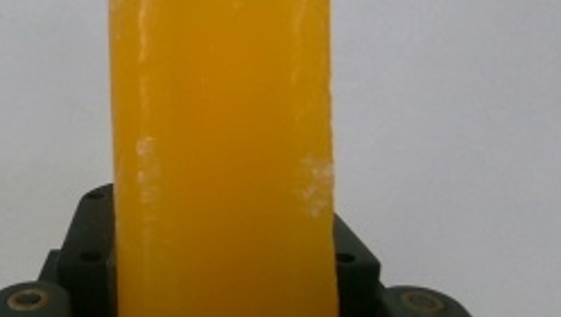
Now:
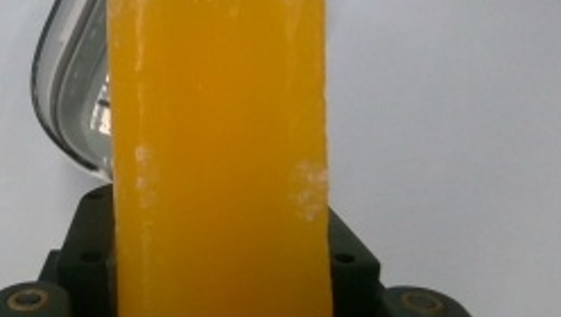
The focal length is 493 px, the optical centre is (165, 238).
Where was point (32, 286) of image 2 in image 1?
on the gripper
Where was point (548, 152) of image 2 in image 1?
out of view
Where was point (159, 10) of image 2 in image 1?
moved
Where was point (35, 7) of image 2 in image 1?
out of view
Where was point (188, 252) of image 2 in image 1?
moved
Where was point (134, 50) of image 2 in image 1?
moved
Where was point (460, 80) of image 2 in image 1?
out of view
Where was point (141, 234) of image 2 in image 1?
moved
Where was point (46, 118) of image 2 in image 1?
out of view
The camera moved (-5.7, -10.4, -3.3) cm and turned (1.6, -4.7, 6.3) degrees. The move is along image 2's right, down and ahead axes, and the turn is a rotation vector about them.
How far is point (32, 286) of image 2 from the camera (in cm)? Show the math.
Same point in image 1: it moves with the camera, so can't triangulate
Depth ≈ 8.1 cm
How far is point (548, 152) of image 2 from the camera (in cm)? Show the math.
Same point in image 1: out of view, so can't triangulate
Depth ≈ 21.6 cm
